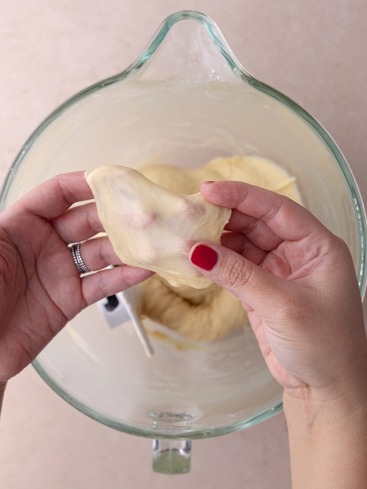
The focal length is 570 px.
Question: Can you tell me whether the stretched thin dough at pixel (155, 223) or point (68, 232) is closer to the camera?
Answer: Going with the stretched thin dough at pixel (155, 223).

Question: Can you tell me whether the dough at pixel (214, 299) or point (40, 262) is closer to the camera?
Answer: Going with point (40, 262).

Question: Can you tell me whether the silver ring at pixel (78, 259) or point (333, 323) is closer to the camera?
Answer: Going with point (333, 323).

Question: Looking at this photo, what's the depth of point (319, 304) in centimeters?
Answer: Roughly 30.7 cm.

